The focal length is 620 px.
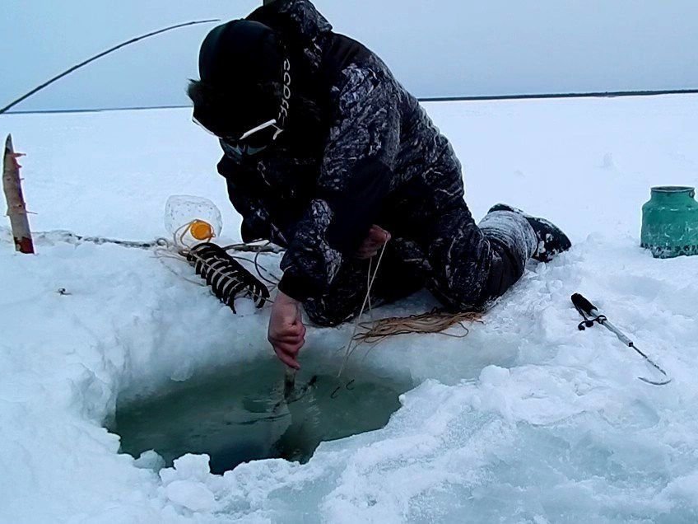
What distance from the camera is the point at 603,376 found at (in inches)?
55.3

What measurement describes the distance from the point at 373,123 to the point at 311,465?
82cm

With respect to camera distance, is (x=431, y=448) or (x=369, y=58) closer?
(x=431, y=448)

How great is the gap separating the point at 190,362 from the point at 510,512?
3.59 feet

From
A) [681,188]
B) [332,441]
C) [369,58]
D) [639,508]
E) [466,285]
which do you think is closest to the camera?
[639,508]

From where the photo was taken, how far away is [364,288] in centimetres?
198

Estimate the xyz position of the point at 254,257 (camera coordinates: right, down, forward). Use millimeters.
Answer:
(-361, -17, 2385)

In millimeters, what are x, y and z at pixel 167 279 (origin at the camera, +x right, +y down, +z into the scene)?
(-611, 60, 2098)

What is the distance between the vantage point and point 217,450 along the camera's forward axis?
1.52 metres

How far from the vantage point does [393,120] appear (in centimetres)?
158

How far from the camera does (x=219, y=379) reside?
6.13ft

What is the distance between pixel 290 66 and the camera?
1483 mm

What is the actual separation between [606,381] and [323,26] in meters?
1.08

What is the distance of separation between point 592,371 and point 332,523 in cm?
73

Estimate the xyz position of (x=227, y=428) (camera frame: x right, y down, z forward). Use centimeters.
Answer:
(-31, 43, 162)

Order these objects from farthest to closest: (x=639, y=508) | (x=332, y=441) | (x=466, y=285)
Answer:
(x=466, y=285) > (x=332, y=441) > (x=639, y=508)

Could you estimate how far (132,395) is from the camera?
1.74 m

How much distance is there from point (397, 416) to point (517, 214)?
48.6 inches

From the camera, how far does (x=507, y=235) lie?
2111 mm

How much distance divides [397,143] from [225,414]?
0.86 m

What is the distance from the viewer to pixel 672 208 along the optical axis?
2.26 metres

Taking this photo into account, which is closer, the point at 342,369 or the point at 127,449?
the point at 127,449

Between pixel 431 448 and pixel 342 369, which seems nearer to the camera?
pixel 431 448
